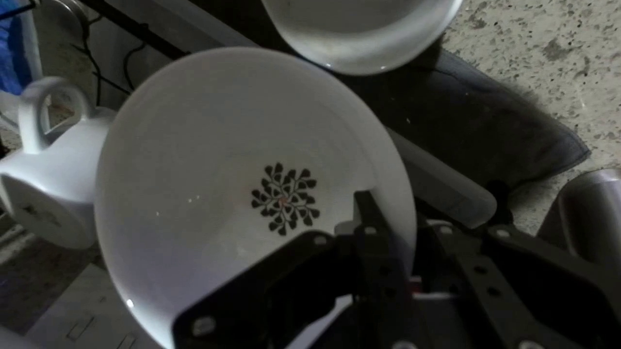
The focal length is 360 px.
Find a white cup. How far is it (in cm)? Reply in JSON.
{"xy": [58, 179], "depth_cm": 27.8}
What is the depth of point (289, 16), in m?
0.204
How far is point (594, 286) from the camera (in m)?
0.097
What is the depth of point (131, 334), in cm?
37.5
